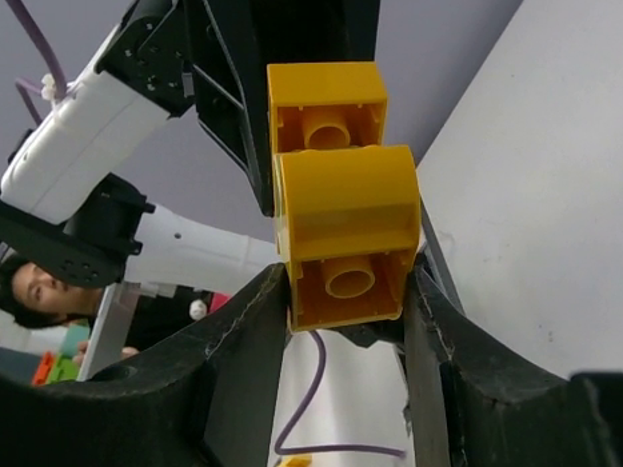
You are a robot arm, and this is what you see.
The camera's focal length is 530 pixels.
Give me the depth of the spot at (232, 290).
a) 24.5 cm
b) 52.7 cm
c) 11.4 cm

b

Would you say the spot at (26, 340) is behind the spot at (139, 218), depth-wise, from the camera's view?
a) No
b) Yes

b

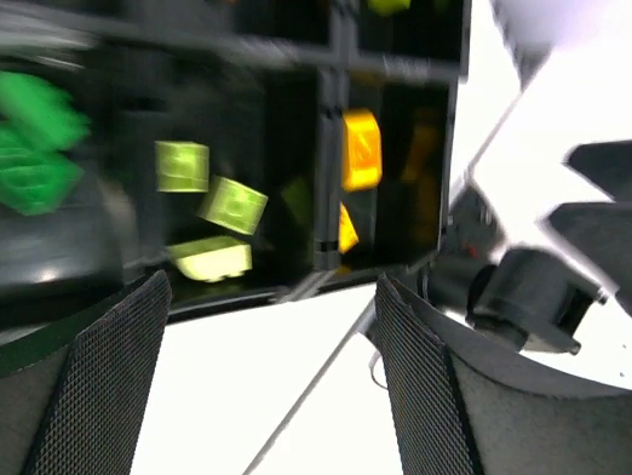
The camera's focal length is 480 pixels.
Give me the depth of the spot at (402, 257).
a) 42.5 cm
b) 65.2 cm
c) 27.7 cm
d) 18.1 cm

a

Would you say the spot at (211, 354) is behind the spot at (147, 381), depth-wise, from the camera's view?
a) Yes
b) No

a

